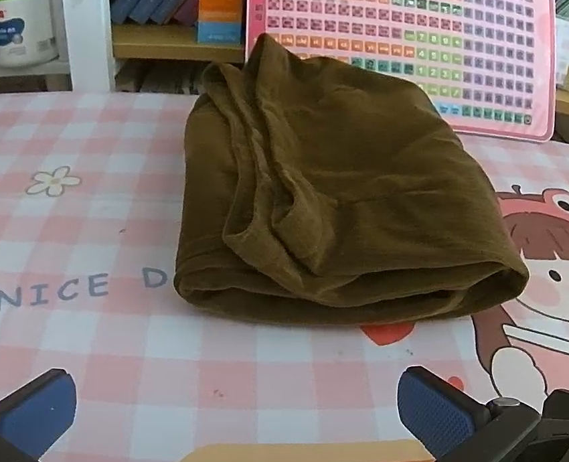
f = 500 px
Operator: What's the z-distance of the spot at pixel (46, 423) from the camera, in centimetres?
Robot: 10.7 centimeters.
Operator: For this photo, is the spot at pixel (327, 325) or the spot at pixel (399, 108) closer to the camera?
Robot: The spot at pixel (327, 325).
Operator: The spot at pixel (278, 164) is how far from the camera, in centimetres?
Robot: 25.6 centimeters.
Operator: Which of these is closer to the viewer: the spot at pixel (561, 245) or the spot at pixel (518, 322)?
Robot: The spot at pixel (518, 322).
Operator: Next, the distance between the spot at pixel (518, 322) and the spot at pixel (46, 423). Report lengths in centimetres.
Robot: 25.1 centimeters.
